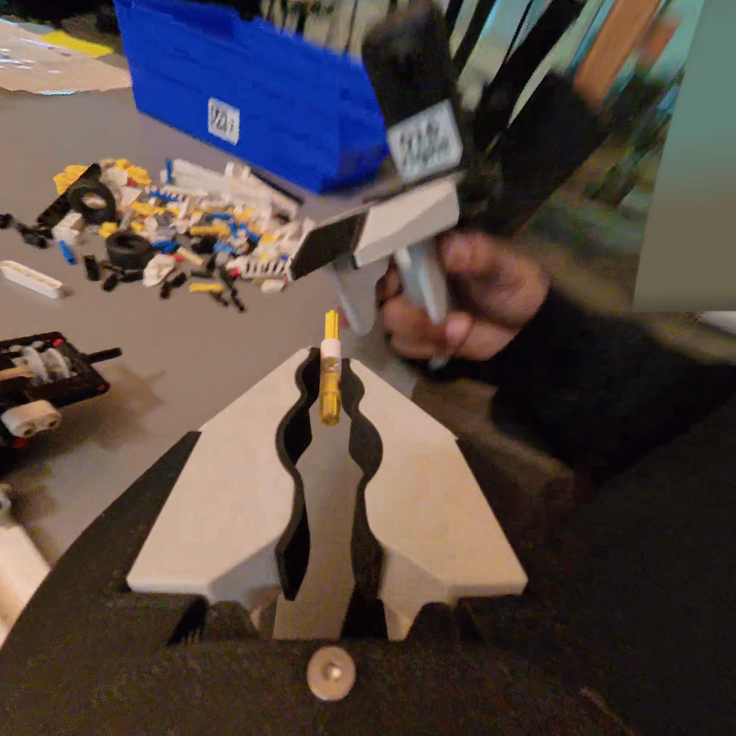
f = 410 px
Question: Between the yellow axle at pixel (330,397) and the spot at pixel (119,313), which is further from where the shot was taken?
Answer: The spot at pixel (119,313)

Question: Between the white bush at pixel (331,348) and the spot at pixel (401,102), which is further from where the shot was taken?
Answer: The spot at pixel (401,102)

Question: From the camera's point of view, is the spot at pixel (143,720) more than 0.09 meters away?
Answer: No

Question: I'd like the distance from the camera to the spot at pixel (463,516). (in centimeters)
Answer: 7.5 centimeters

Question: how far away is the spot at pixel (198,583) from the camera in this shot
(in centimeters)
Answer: 6.0 centimeters

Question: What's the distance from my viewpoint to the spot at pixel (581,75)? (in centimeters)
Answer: 237.4 centimeters

